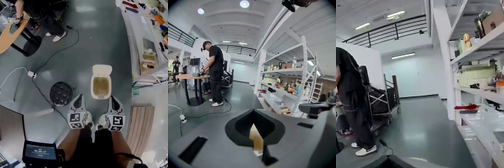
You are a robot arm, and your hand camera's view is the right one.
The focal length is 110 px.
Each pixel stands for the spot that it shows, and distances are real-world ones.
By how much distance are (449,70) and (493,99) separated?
1.416 meters

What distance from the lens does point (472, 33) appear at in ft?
6.058

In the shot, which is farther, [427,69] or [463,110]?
[427,69]

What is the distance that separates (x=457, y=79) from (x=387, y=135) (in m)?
1.557

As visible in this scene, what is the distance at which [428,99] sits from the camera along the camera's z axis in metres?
4.891

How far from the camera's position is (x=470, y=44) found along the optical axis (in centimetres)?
125.4

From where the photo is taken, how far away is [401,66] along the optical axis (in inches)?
212.91

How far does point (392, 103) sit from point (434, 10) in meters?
2.280

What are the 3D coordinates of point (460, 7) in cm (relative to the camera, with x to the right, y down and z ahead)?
(99.5, -174.3, 248.3)

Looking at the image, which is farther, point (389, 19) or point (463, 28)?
point (389, 19)

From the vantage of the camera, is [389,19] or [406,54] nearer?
[406,54]

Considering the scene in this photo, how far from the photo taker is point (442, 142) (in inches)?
57.88

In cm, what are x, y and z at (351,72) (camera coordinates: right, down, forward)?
(-78.2, -15.3, 115.8)

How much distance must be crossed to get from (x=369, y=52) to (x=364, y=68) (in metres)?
2.159

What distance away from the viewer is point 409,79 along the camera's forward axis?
17.769 feet

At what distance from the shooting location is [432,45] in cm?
485.3

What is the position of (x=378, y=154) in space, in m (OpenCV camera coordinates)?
(-0.493, 0.919, 1.215)

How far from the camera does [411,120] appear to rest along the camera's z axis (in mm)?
2464

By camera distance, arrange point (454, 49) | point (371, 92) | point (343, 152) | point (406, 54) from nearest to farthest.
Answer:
point (343, 152) < point (454, 49) < point (371, 92) < point (406, 54)

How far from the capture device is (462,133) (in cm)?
190.0

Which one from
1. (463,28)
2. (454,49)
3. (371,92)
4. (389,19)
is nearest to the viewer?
(463,28)

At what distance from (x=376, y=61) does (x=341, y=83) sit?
2.199m

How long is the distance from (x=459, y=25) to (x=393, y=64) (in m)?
4.359
